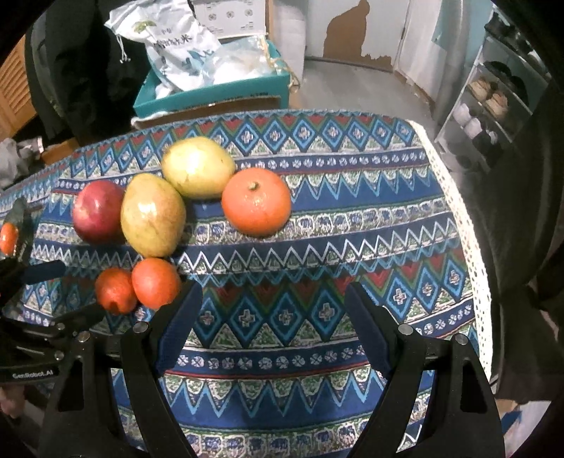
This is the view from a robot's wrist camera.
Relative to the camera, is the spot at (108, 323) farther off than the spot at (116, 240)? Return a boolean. False
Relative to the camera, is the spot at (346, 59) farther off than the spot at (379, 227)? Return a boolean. True
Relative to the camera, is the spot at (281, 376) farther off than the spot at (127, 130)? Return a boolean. False
